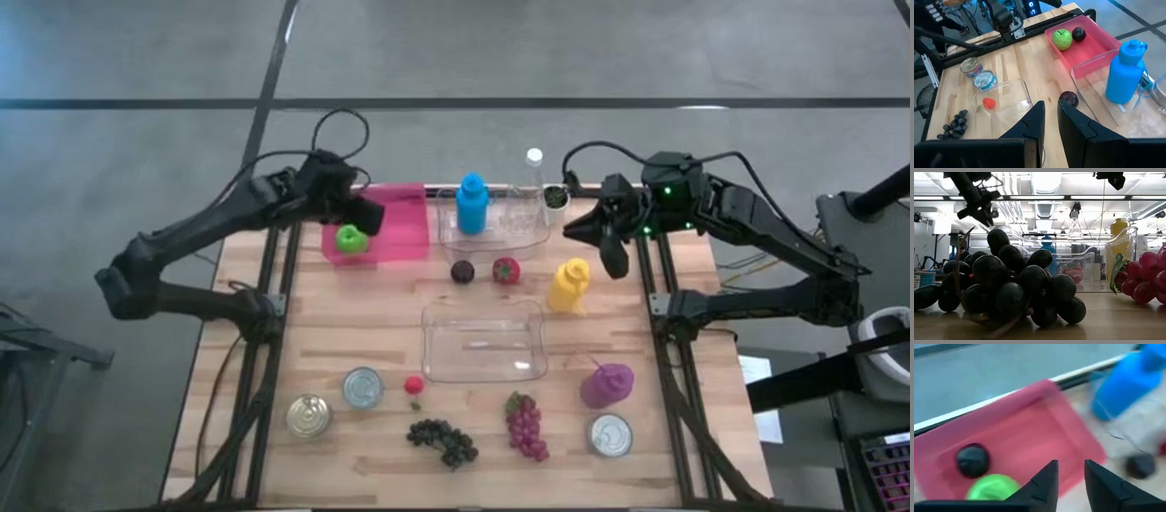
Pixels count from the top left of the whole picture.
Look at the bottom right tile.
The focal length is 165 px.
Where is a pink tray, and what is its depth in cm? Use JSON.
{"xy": [1031, 424], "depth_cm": 33.9}
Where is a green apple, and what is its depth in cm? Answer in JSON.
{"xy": [993, 487], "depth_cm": 22.5}
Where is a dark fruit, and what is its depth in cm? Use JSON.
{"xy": [973, 460], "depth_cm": 24.7}
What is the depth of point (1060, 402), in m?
0.32
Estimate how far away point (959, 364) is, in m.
1.31
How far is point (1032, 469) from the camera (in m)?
0.31
